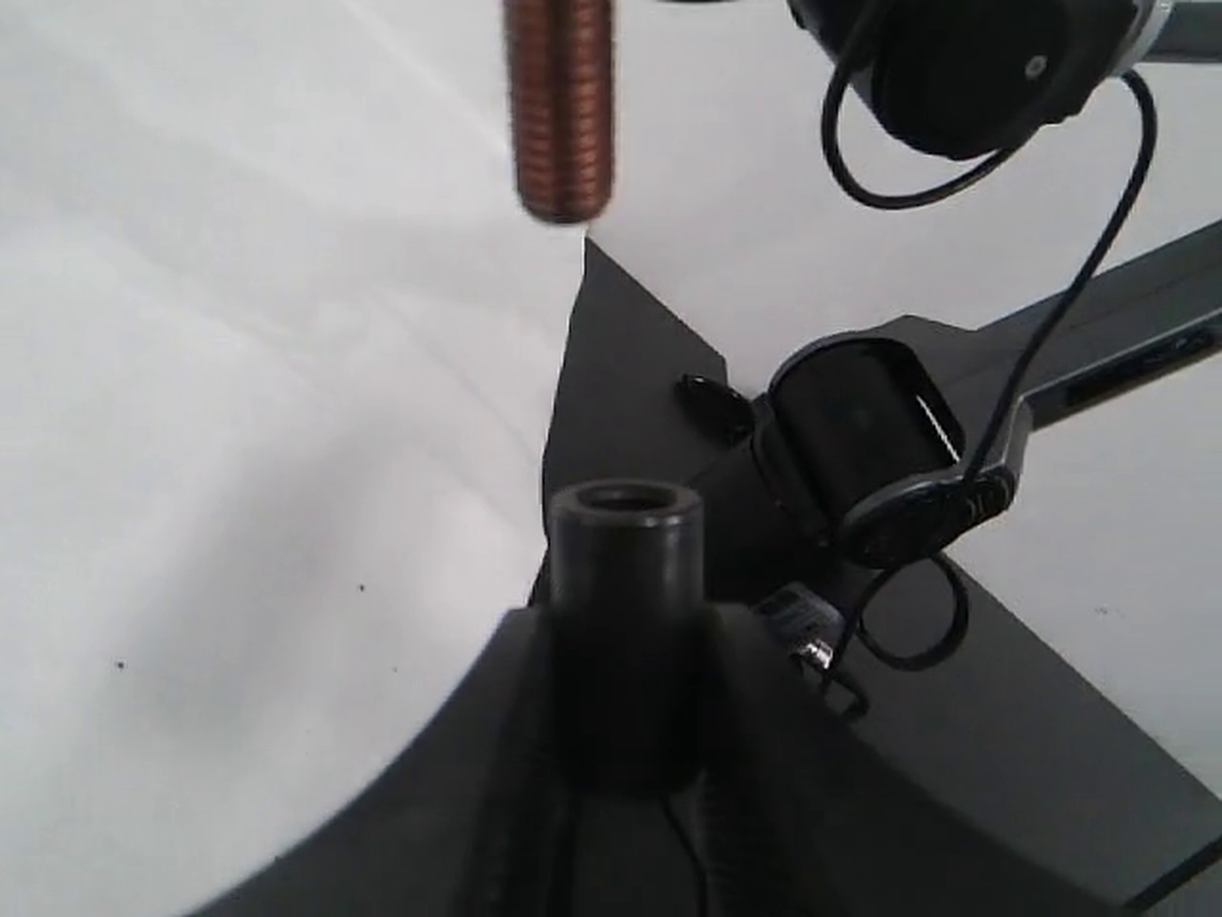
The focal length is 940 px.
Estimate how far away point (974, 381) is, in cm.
42.2
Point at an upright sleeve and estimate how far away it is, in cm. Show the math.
Location: (627, 595)
Edges: (624, 480), (624, 797)
Apparent span = 797 - 480 = 317 px
True span ≈ 3.6 cm
Depth = focal length × true span / apparent span = 940 × 3.6 / 317 = 10.7 cm
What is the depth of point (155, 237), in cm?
37.3
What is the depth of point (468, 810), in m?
0.073
